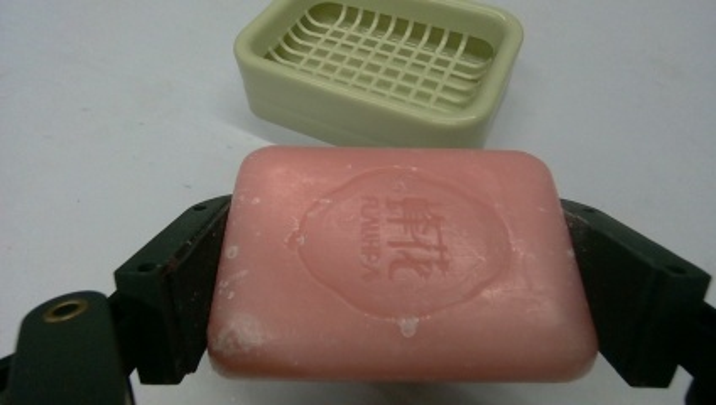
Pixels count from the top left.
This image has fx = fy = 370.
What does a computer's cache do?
It keeps recently or frequently used data close at hand so it can be accessed faster.
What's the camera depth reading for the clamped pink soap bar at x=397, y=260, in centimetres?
7.3 cm.
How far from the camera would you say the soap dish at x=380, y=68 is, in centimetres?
17.9 cm.
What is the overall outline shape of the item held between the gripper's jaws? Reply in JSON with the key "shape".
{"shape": "rounded rectangle"}
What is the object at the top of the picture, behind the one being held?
a soap dish
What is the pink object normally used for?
It is normally used with water for washing hands or the body.
